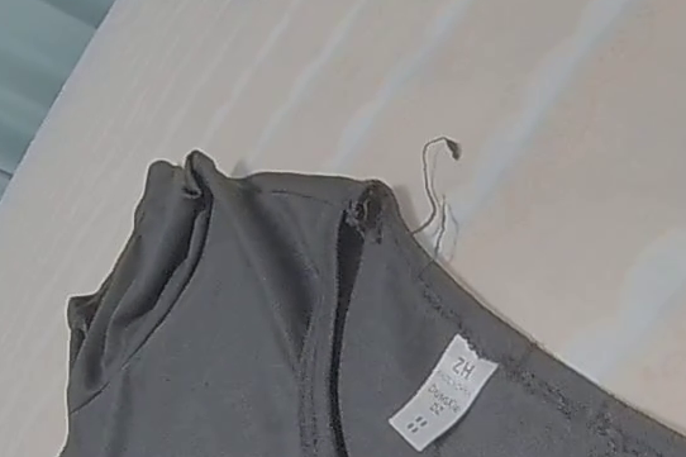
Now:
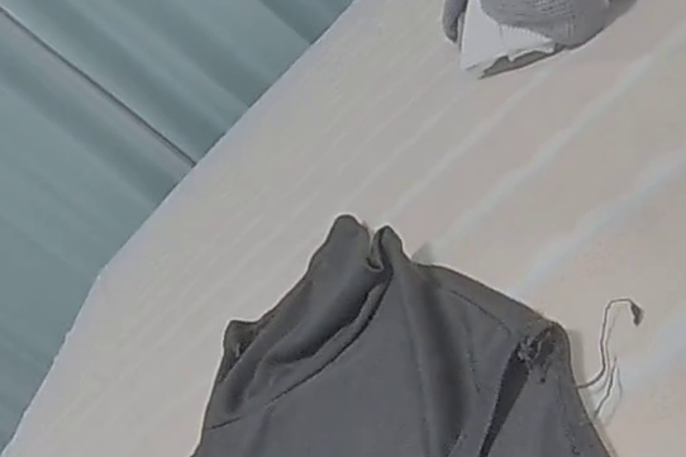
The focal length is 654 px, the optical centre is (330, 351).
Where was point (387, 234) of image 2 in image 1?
[199, 159]
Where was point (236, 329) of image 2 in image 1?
[78, 306]
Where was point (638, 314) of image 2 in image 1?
[455, 148]
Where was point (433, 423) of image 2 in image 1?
[281, 317]
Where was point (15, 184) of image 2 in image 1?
out of view
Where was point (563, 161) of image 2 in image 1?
[354, 39]
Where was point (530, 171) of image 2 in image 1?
[325, 59]
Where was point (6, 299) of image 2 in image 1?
out of view
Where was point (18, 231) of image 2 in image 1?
out of view
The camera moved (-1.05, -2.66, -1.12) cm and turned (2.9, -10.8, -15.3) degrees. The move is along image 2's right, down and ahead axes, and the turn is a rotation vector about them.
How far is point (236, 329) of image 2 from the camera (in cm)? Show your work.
Same point in image 1: (78, 306)
Lens distortion: too large to triangulate
Depth ≈ 45.5 cm
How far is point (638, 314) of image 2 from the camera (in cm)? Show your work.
Same point in image 1: (455, 148)
Lens distortion: too large to triangulate
Depth ≈ 21.5 cm
